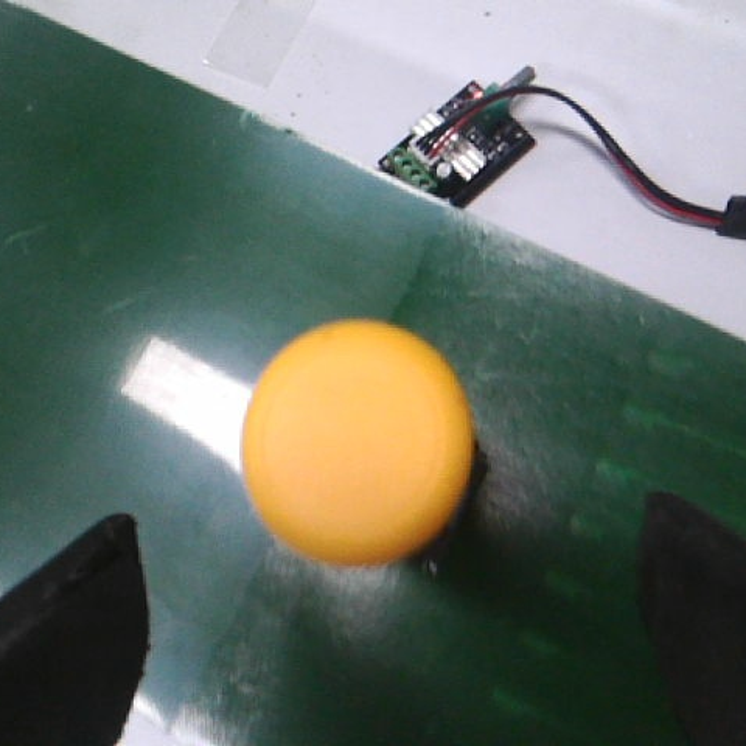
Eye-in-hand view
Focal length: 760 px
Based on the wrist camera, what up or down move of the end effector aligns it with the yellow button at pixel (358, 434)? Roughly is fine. Shift 17 mm up to line up.
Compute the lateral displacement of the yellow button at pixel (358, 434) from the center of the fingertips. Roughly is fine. Should be 7 mm left.
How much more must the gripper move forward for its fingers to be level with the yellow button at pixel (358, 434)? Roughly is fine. Approximately 10 mm.
